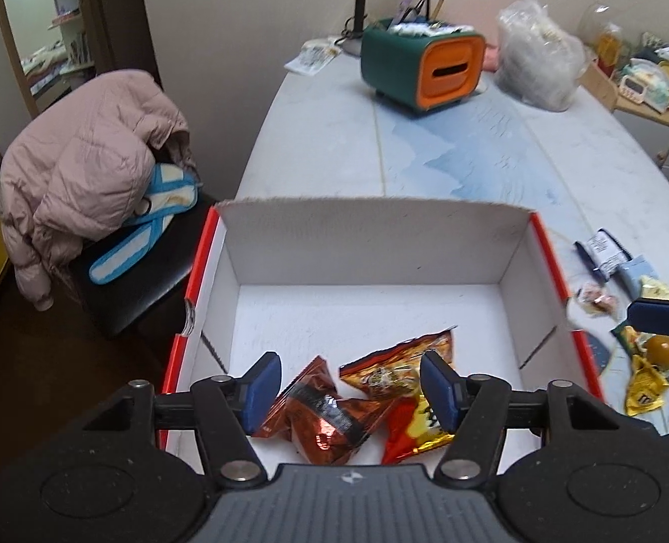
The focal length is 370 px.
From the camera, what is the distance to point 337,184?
1.571 feet

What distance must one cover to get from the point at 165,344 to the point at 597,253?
109.8cm

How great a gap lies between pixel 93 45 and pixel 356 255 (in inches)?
104.09

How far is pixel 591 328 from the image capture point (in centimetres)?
33.7

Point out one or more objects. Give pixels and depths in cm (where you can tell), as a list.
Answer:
- clear plastic bag (537, 57)
- green-and-orange desk organiser (423, 66): 50.9 cm
- yellow pack (645, 387): 26.3 cm
- pink jacket (90, 167): 68.0 cm
- round brown candy (662, 349): 27.2 cm
- dark copper foil pack (324, 418): 23.6 cm

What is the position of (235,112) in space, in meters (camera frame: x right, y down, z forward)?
(-0.326, -0.519, 1.124)

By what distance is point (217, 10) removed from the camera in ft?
2.777

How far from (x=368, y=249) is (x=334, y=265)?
0.122ft

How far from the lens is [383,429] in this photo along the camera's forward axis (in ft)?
0.863

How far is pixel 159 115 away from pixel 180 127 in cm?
7.0

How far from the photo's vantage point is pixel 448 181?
19.13 inches

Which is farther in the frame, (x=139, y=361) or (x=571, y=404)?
(x=139, y=361)

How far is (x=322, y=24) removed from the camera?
889mm

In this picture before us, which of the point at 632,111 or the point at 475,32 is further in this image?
the point at 632,111

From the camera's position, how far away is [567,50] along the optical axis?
554 mm

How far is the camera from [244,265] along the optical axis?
35.3 centimetres

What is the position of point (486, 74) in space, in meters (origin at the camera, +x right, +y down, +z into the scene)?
(0.356, -0.471, 0.753)
